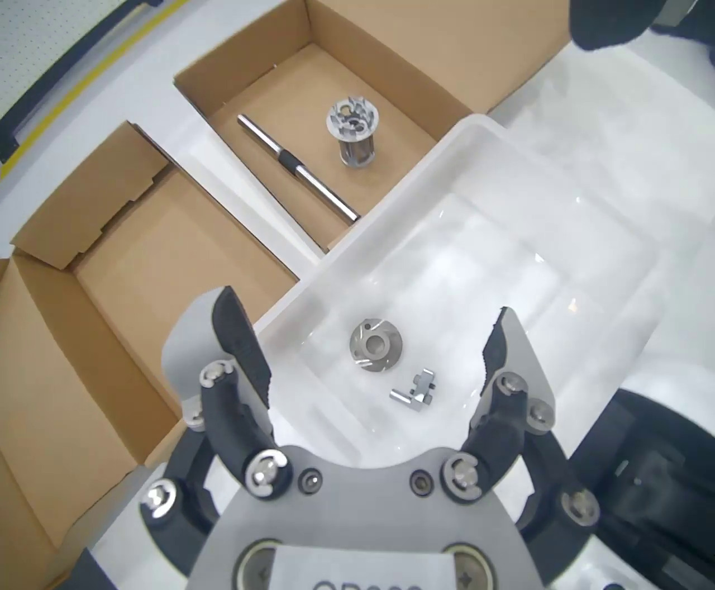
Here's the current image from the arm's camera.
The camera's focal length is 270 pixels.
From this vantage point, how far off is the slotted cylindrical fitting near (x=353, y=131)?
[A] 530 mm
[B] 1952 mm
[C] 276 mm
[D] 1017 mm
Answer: C
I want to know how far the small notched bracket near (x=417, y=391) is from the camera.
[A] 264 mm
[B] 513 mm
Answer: A
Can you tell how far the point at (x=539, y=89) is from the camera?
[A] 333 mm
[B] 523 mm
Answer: A
